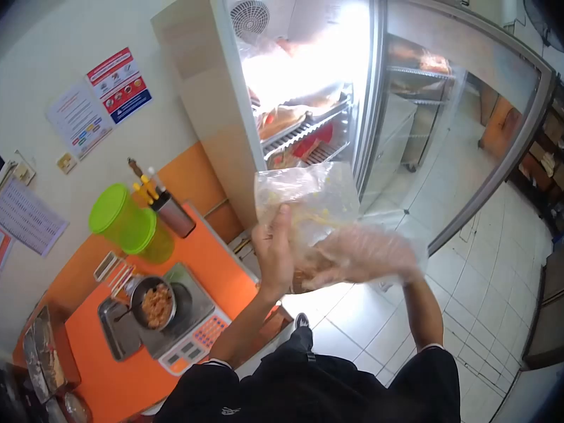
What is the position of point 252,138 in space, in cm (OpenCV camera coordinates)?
(-6.5, -16.6, 46.8)

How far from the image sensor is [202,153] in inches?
36.82

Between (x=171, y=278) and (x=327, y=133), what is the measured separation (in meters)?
0.837

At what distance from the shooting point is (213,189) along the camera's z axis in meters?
1.080

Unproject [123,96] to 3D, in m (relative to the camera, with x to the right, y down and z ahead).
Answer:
(-0.646, -0.476, 0.614)

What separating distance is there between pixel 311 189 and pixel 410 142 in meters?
1.764

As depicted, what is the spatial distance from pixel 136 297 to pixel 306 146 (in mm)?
862

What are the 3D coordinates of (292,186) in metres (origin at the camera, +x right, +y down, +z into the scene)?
(0.014, -0.034, 0.297)

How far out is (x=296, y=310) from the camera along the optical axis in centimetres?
165.1

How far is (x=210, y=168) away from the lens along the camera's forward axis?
1001mm

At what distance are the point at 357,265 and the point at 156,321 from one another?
0.679 m

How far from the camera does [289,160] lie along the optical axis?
0.784 m

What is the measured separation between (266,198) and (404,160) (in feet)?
6.377

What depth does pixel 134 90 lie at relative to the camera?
63.5 centimetres

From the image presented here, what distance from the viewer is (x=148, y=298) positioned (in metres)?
0.577

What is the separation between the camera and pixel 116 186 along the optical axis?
0.550 meters

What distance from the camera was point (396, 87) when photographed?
0.668 m

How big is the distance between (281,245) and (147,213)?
68.5 centimetres
